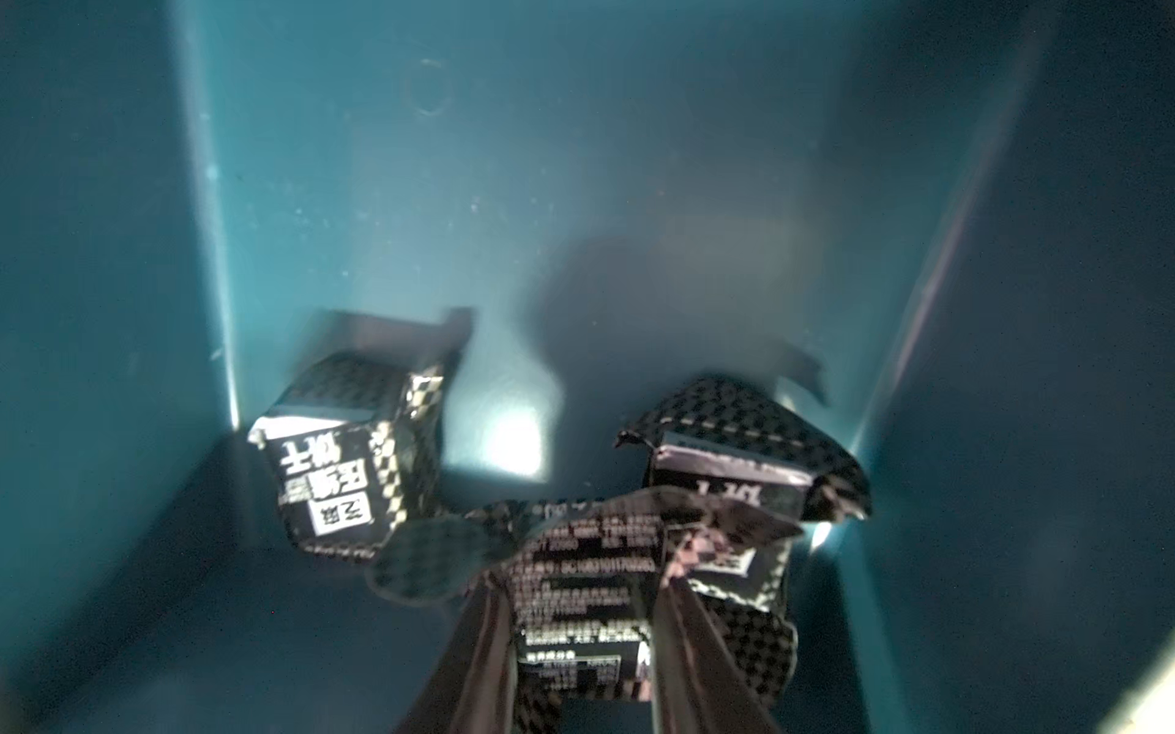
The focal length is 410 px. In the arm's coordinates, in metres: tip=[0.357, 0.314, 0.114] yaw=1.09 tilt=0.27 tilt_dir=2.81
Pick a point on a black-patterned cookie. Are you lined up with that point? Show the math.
Black-patterned cookie: pixel (585, 570)
Spot straight below the gripper: (581, 595)
Gap right in the picture: about 0.001 m
Gap up in the picture: about 0.015 m
Picture right, in the arm's axes = (cos(yaw), sin(yaw)) = (cos(1.09), sin(1.09)) = (0.462, 0.887)
Picture up, in the arm's axes = (-sin(yaw), cos(yaw)) = (-0.887, 0.462)
Move = gap right * picture right + gap up * picture up = 0.001 * (0.462, 0.887) + 0.015 * (-0.887, 0.462) = (-0.013, 0.008) m
Goal = tip + move = (0.357, 0.314) + (-0.013, 0.008) = (0.344, 0.322) m
Length of the move = sqrt((-0.013)^2 + 0.008^2) = 0.015 m
Lined up (within 0.02 m)? 0.015 < 0.02, so yes
